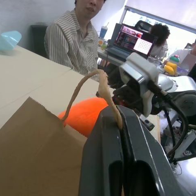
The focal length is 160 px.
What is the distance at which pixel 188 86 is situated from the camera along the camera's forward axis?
28.8cm

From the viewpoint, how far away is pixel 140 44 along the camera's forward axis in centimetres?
121.3

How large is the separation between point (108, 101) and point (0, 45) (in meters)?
0.720

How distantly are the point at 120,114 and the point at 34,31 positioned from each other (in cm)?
100.2

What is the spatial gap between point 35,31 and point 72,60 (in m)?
0.273

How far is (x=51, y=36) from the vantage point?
82.8cm

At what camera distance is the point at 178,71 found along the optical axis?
3.960ft

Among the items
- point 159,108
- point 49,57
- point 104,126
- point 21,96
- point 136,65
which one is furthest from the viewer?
point 49,57

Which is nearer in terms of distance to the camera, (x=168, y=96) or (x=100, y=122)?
(x=100, y=122)

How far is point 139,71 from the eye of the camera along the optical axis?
0.191m

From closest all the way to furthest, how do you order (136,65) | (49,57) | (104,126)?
(104,126), (136,65), (49,57)

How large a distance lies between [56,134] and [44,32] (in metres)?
0.934

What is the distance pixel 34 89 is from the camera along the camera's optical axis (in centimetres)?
48.7

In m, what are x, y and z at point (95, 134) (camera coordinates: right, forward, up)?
(-0.001, 0.069, -0.016)

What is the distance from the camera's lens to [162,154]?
0.061m

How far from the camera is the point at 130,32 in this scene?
1223mm

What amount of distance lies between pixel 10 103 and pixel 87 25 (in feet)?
2.452

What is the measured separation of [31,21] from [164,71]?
0.938 meters

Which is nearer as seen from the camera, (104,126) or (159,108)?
(104,126)

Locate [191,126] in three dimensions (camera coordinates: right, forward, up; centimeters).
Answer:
(19.6, 33.5, -5.9)

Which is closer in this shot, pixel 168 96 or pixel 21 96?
pixel 168 96

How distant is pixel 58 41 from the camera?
2.742ft

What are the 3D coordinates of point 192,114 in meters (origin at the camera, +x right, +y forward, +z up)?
(0.185, 0.314, -0.032)
